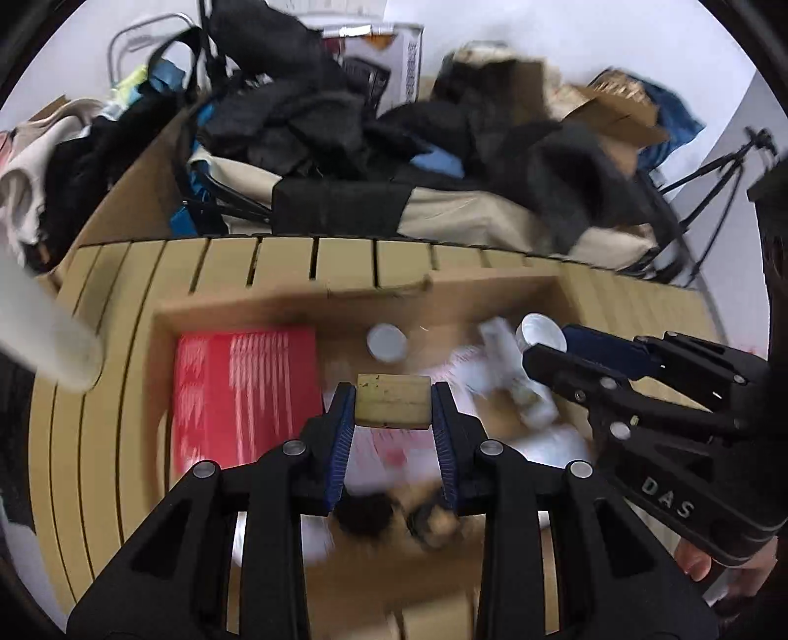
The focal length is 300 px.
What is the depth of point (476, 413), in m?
0.225
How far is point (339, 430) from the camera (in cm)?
9.3
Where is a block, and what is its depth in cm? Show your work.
Pixel: (392, 400)
Endpoints: (392, 429), (394, 374)
Apparent size = sqrt((394 - 392)**2 + (429 - 374)**2) = 55 px
Actual size ~ 2.2 cm
Distance from the camera = focal length * actual size / apparent size = 300 * 2.2 / 55 = 12.0 cm
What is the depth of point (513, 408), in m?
0.235
